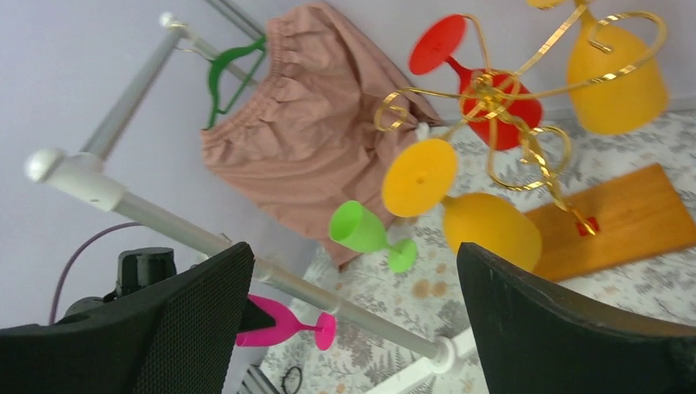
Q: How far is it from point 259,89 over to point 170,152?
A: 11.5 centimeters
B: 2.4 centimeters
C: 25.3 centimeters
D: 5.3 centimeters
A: C
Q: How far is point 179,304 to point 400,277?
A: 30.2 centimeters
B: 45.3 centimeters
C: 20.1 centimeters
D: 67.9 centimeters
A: D
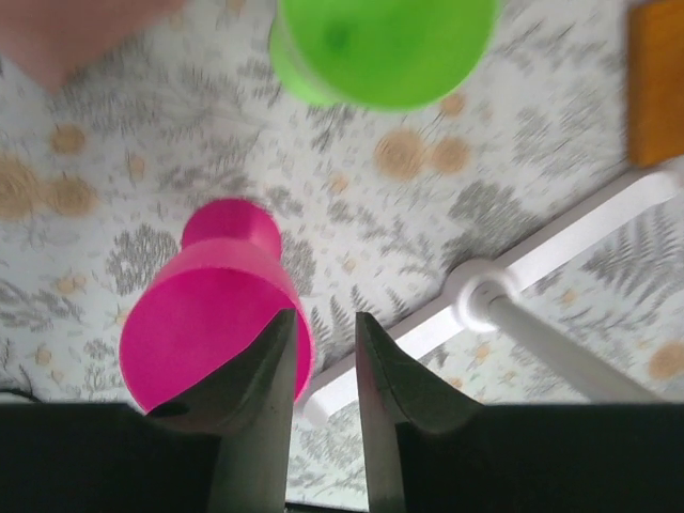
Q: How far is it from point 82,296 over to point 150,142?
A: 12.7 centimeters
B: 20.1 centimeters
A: A
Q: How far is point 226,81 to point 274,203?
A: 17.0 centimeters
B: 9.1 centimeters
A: B
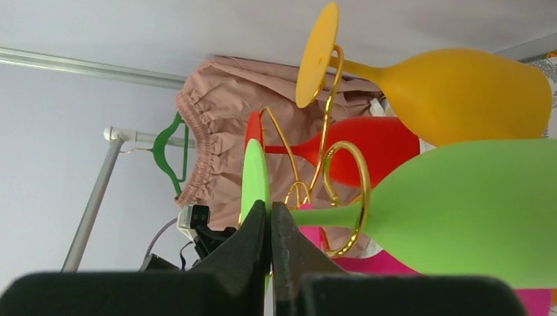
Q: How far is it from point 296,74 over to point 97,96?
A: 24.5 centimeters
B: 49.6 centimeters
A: B
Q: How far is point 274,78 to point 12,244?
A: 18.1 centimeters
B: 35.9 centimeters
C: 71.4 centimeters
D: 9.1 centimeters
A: C
